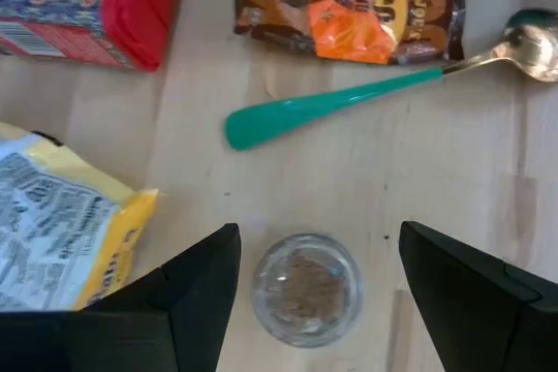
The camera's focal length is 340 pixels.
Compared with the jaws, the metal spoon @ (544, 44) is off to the right.
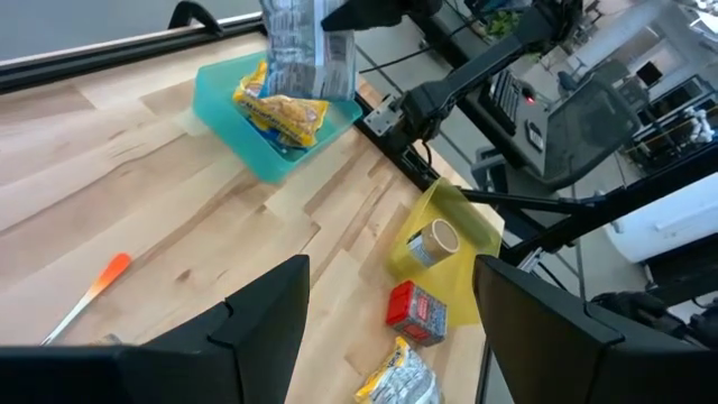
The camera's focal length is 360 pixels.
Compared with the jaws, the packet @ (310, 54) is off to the left.
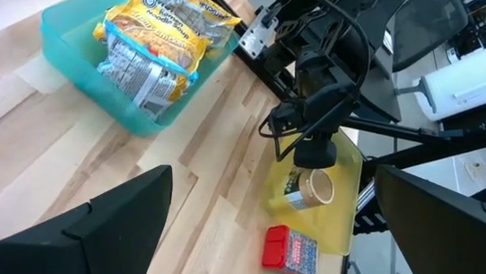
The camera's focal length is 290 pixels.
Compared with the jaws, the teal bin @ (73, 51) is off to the left.
